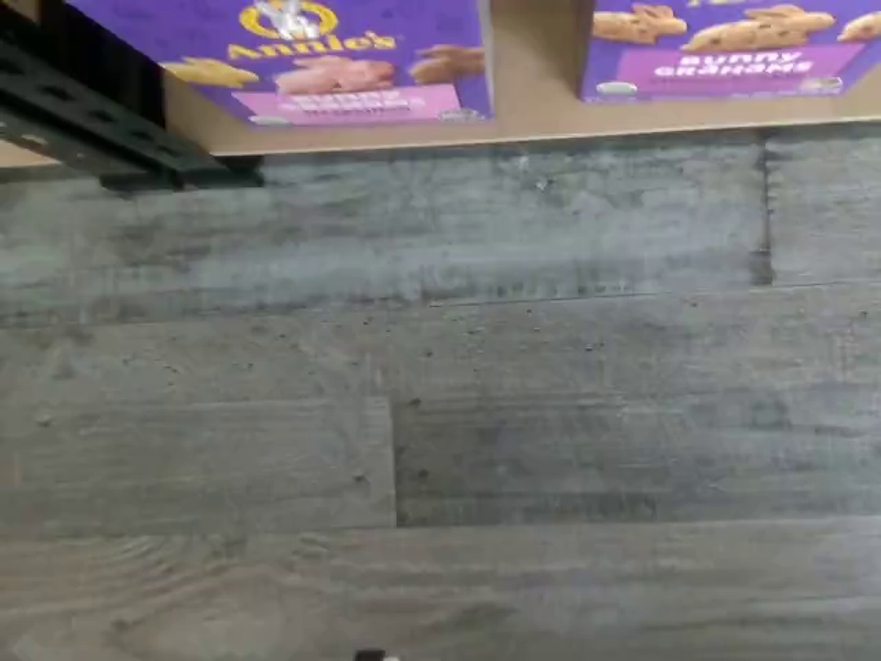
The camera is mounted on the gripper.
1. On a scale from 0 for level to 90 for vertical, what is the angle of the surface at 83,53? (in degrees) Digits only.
70
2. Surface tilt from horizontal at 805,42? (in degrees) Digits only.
89
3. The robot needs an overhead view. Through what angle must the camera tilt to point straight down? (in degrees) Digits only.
8
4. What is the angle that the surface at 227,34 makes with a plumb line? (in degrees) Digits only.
1
